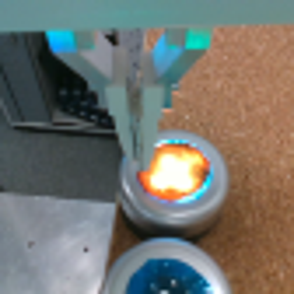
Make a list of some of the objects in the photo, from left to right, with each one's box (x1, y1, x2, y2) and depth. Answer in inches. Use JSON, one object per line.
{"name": "silver metal plate", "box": [0, 192, 116, 294], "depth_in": 26.2}
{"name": "dark gray metal device", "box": [0, 32, 52, 126], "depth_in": 64.7}
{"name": "round silver metal container", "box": [102, 238, 231, 294], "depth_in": 7.3}
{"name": "round silver metal container", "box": [119, 130, 228, 238], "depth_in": 8.2}

